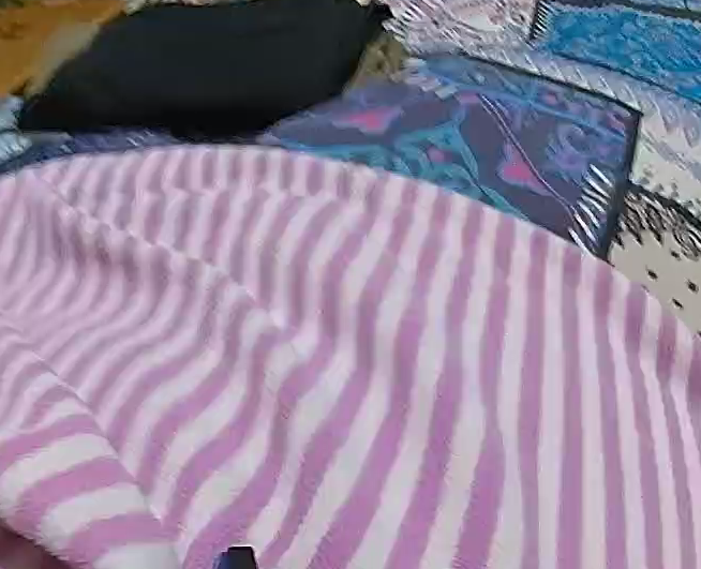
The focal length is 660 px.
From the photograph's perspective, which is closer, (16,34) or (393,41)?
(393,41)

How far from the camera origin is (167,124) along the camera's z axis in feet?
1.466

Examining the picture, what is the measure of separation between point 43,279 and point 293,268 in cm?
9.5

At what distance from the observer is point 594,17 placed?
0.598 metres

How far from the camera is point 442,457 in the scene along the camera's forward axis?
0.157 metres

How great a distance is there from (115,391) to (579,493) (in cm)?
12.8

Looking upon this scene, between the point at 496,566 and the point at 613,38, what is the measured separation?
55.3 cm

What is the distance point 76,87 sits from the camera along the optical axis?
456mm

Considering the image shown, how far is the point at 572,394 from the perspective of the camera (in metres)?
0.187

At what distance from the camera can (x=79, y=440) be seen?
13.7 cm

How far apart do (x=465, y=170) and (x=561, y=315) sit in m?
0.161

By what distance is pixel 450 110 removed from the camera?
0.391m

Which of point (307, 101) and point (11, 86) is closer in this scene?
point (307, 101)

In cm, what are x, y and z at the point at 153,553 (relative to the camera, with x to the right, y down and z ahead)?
(-3.5, 4.9, 10.9)

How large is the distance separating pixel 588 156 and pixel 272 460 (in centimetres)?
29.8

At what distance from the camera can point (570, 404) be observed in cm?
18.3

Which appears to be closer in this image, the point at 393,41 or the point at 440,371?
the point at 440,371

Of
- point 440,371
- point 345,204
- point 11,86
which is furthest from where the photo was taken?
point 11,86

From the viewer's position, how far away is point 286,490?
0.142 meters

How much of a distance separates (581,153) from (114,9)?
2.401 ft

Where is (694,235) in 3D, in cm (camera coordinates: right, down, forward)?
(19.9, -3.6, 34.4)

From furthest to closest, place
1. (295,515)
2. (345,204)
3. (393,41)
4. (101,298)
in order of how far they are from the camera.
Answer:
1. (393,41)
2. (345,204)
3. (101,298)
4. (295,515)

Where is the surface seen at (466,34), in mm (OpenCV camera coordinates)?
(122, -241, 607)
